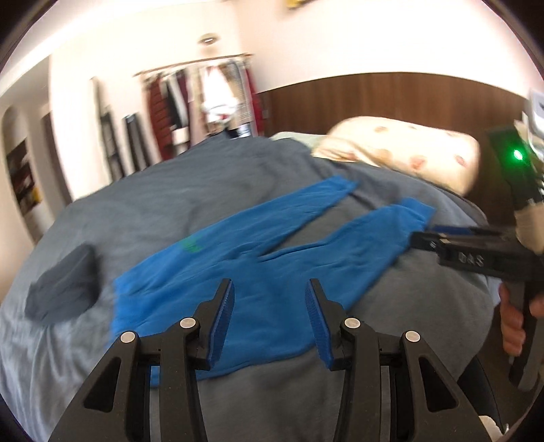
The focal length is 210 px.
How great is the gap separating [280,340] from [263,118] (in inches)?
64.61

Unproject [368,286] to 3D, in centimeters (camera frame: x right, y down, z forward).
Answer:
(12.7, 7.3, 24.9)

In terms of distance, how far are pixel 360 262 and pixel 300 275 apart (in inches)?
3.64

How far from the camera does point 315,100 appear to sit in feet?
3.550

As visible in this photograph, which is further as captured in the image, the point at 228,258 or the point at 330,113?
the point at 330,113

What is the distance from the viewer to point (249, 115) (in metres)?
1.589

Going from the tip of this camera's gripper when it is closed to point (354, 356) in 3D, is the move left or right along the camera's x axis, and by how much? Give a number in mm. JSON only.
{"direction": "right", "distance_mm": 28}

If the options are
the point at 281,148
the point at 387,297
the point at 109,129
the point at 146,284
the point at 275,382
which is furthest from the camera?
the point at 109,129

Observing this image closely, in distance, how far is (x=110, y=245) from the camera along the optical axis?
46.3 cm

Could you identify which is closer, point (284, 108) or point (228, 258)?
point (228, 258)

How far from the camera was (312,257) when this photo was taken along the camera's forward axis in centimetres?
31.5

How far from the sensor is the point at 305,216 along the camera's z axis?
0.454m

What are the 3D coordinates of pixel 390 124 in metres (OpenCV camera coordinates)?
(0.503, -0.451, 0.698)

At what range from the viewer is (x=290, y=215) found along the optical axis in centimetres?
47.3

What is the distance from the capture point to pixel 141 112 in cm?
130.8

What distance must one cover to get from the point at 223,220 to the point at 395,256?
0.366 meters

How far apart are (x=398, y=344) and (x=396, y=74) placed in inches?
43.73

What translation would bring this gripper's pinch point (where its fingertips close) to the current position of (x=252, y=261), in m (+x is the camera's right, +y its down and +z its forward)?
(-0.028, 0.011, 0.185)

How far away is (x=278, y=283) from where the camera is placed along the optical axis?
279mm

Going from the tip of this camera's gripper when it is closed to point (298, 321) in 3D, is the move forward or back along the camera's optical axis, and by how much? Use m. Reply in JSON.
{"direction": "forward", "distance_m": 0.095}

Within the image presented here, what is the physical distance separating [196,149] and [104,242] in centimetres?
99.6

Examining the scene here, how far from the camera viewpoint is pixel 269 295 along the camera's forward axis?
0.263 m

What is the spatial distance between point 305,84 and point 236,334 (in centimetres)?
135.7

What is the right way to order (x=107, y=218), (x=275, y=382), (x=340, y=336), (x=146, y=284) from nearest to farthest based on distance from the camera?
(x=340, y=336) < (x=275, y=382) < (x=146, y=284) < (x=107, y=218)

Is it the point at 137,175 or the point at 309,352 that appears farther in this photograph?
the point at 137,175

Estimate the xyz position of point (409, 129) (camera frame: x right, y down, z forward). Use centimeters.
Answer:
(56.1, -41.5, 64.5)

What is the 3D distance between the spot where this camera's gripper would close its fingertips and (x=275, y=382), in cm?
12.1
